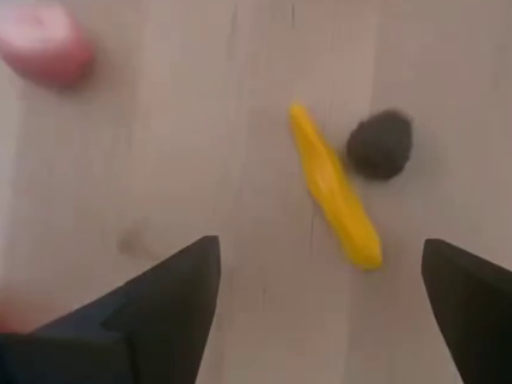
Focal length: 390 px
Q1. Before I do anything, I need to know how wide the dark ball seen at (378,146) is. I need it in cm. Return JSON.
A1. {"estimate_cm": 2.3}

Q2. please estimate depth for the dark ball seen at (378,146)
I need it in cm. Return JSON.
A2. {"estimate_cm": 13.6}

